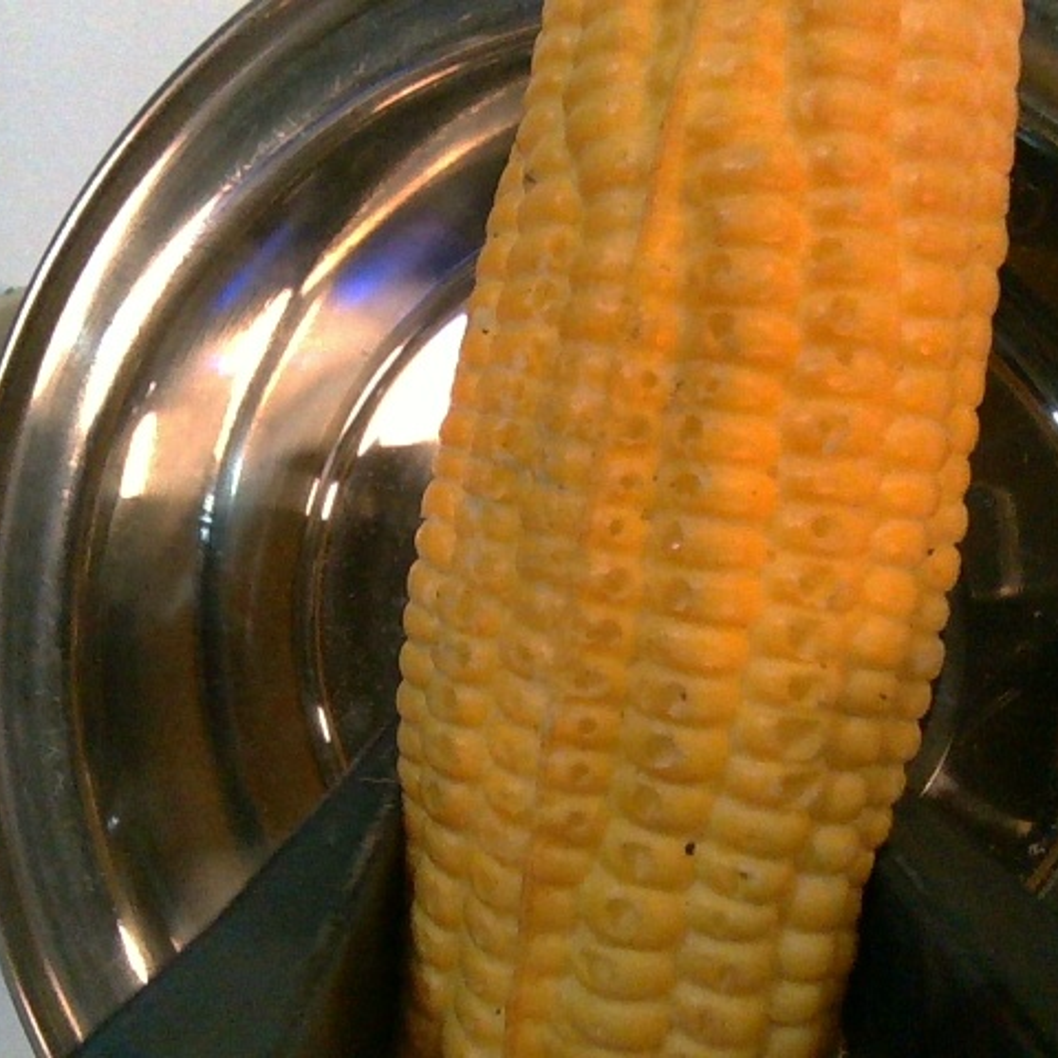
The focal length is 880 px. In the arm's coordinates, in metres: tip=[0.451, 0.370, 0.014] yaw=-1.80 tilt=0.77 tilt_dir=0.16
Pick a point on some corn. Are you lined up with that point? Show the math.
Corn: pixel (713, 552)
Where the gripper would land, going straight down: (605, 736)
Gap right in the image ~ 0.018 m
Gap up in the image ~ 0.015 m
Image right, in the arm's axes = (cos(yaw), sin(yaw)) = (cos(-1.80), sin(-1.80)) = (-0.227, -0.974)
Image up, in the arm's axes = (-sin(yaw), cos(yaw)) = (0.974, -0.227)
Move = gap right * image right + gap up * image up = 0.018 * (-0.227, -0.974) + 0.015 * (0.974, -0.227) = (0.011, -0.021) m
New position = tip + move = (0.451, 0.370) + (0.011, -0.021) = (0.462, 0.349) m
Distance to move = sqrt(0.011**2 + (-0.021)**2) = 0.024 m
Lined up (within 0.02 m)? 0.024 >= 0.02, so no
